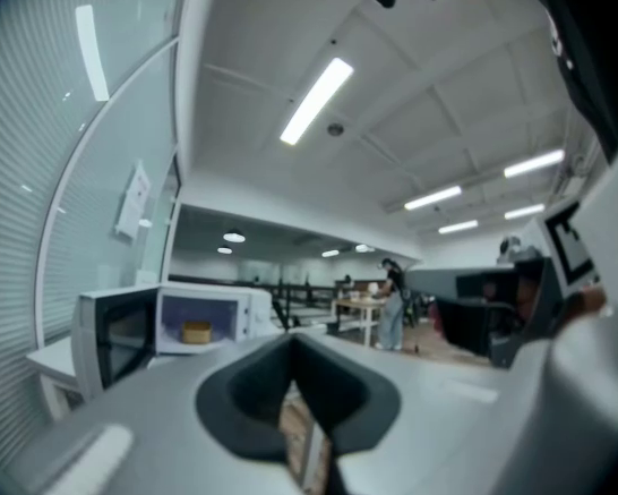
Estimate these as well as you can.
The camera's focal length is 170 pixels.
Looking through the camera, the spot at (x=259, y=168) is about 9.9 feet away.
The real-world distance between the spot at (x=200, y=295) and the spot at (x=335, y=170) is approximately 13.2 feet.
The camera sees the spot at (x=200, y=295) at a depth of 1.7 feet.
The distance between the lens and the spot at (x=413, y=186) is 13.8 feet.
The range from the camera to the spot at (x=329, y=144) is 10.1 feet.
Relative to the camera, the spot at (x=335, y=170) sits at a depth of 12.7 feet.
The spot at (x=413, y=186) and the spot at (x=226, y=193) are 15.0 feet apart.
